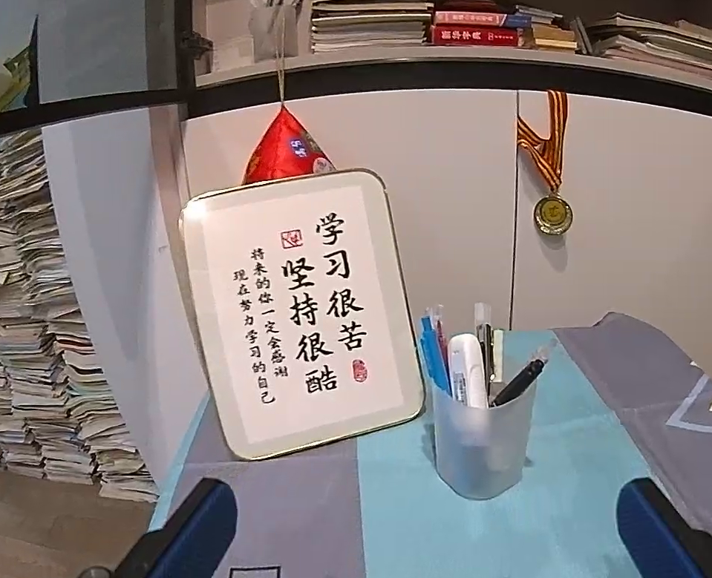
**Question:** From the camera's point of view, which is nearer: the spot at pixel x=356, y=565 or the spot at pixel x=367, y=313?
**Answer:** The spot at pixel x=356, y=565

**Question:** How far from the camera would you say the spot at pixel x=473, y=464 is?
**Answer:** 30.7 centimeters

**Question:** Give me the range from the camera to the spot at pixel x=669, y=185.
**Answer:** 63.4 centimeters

